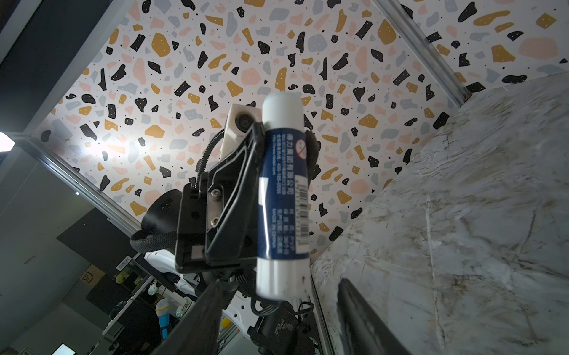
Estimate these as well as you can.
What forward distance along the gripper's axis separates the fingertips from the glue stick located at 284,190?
16 mm
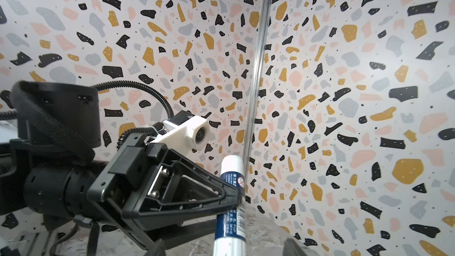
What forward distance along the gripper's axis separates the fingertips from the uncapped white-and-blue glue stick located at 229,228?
37 mm
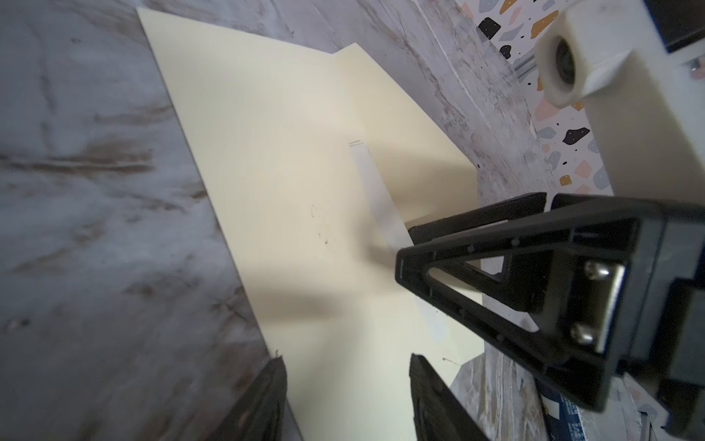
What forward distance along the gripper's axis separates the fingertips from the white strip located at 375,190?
90 mm
